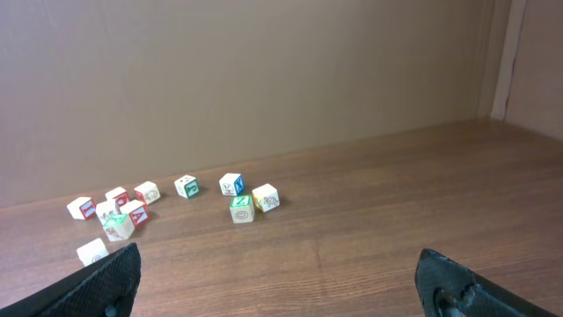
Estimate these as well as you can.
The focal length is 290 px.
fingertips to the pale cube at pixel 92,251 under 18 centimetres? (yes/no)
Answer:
no
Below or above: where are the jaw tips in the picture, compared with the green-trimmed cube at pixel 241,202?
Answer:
below
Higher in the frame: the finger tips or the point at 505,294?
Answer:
the finger tips
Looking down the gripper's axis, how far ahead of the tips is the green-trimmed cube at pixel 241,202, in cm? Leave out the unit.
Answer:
29.3
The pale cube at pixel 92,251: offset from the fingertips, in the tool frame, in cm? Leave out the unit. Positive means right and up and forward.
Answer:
-25.1, -20.1, 22.0
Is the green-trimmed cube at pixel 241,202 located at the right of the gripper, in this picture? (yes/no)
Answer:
no
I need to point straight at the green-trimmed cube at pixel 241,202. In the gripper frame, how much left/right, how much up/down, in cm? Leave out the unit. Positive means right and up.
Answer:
-5.8, -17.0
